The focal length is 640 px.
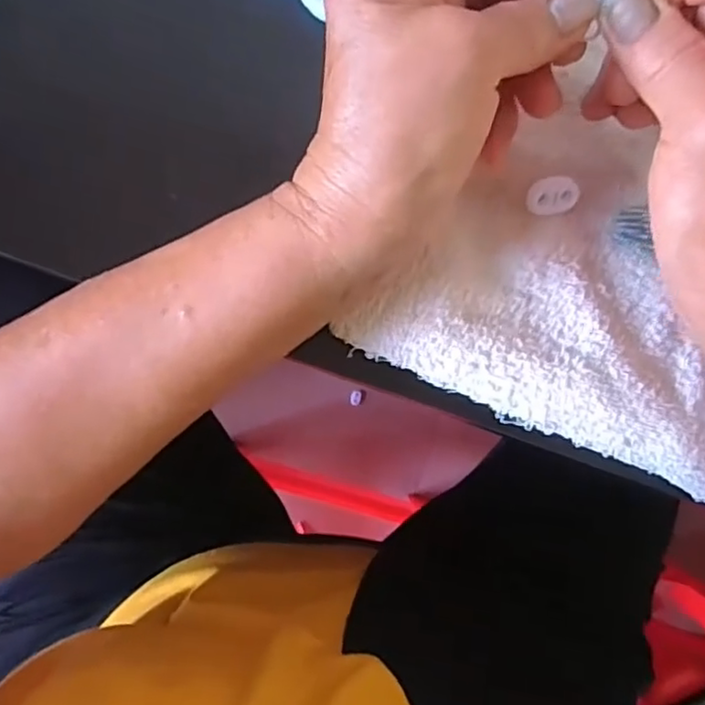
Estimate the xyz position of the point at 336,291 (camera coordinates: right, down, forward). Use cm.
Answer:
(-0.5, -2.1, 22.4)

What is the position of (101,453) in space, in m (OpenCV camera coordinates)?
(-0.090, 0.037, 0.232)

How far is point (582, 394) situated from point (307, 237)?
0.443 ft

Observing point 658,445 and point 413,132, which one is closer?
point 413,132

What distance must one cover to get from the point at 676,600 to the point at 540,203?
1.016 meters

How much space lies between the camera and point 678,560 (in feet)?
3.414

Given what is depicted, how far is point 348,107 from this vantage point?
0.201 meters

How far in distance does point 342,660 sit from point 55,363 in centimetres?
16.1

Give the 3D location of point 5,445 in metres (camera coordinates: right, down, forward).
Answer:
(-0.118, 0.032, 0.223)

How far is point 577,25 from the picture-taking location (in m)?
0.218

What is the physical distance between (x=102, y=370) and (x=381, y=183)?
0.114 m

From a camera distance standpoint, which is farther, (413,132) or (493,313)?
(493,313)

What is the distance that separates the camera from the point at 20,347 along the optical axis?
0.225 meters

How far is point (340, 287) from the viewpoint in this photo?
0.727 feet

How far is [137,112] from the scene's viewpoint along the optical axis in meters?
0.333

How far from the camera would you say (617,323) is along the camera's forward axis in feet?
0.902

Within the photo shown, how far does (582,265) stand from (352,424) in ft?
2.392

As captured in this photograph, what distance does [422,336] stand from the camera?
26.5 centimetres

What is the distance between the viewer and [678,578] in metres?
1.040

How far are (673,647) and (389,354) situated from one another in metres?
0.499
